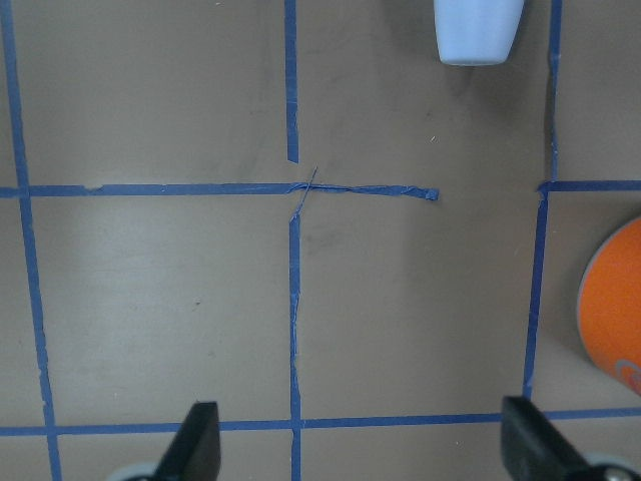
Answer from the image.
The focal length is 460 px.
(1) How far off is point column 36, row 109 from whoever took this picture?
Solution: around 40.8 centimeters
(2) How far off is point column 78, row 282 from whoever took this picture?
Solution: around 43.9 centimeters
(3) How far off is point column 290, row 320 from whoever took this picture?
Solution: around 45.5 centimeters
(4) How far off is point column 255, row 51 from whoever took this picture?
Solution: around 40.9 centimeters
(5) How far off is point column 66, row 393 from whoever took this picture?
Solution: around 45.9 centimeters
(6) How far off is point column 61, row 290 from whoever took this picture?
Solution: around 43.9 centimeters
